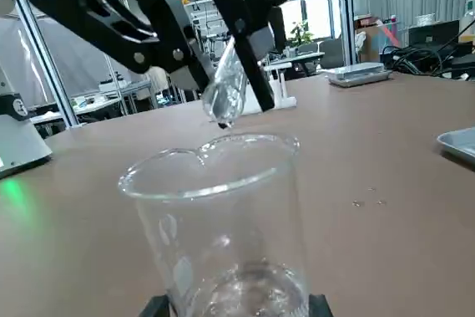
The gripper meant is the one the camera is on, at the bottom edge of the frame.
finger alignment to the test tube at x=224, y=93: 2 centimeters to the left, then 12 centimeters up.
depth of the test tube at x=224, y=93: 24 centimeters.
